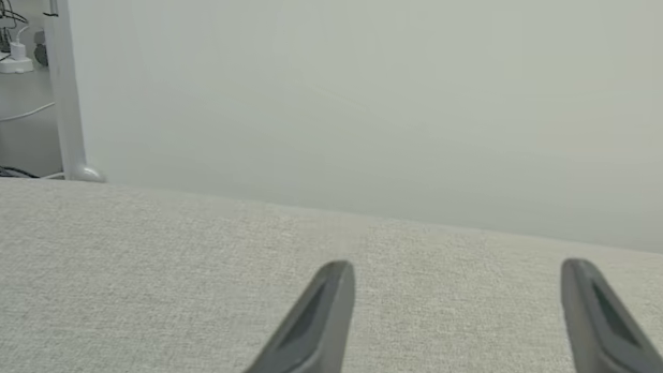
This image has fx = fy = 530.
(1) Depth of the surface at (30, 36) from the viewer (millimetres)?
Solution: Roughly 1974 millimetres.
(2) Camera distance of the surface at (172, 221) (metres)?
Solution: I'd estimate 0.404 metres.
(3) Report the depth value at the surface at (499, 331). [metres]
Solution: Maybe 0.306 metres.
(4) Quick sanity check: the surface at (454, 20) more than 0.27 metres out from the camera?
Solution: Yes
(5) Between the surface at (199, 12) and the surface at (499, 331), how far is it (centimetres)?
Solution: 48.7 centimetres
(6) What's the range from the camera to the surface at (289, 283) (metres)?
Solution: Somewhere near 0.337 metres.
